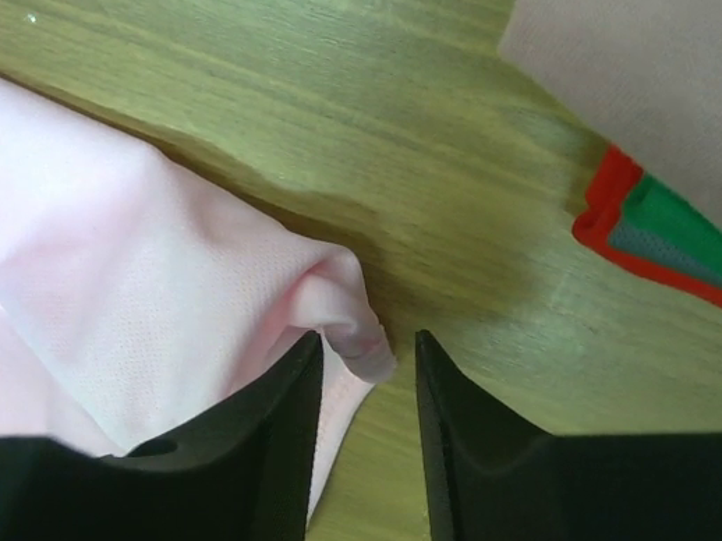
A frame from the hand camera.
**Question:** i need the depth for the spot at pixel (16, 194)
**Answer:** Around 18.5cm.

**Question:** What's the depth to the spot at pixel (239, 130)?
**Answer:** Around 16.4cm.

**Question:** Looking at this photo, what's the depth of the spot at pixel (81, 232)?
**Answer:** Around 18.1cm.

